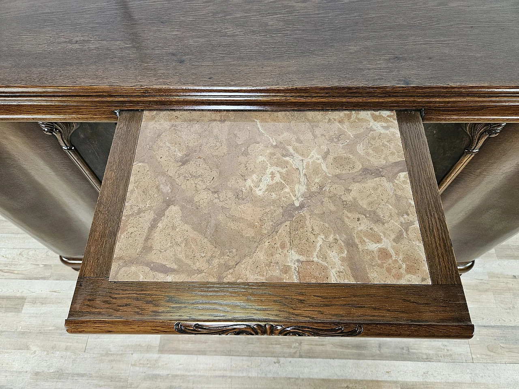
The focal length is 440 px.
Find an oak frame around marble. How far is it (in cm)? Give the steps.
Location: (271, 297)
Opposite edges: (81, 275), (457, 278)
Size in the image = √((457 - 81)² + (278 - 275)²) = 376 px
True size ≈ 49.5 cm
Distance = focal length × true size / size in the image = 440 × 49.5 / 376 = 57.9 cm
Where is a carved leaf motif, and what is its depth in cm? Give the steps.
Location: (266, 329)
Opposite edges: (174, 328), (361, 332)
Size in the image = √((361 - 174)² + (332 - 328)²) = 187 px
True size ≈ 24.4 cm
Distance = focal length × true size / size in the image = 440 × 24.4 / 187 = 57.4 cm
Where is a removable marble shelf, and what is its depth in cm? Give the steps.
Location: (270, 199)
Opposite edges: (127, 199), (413, 201)
Size in the image = √((413 - 127)² + (201 - 199)²) = 286 px
True size ≈ 41.8 cm
Distance = focal length × true size / size in the image = 440 × 41.8 / 286 = 64.3 cm
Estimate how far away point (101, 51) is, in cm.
76.9
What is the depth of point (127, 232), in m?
0.625
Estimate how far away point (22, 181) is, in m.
0.950
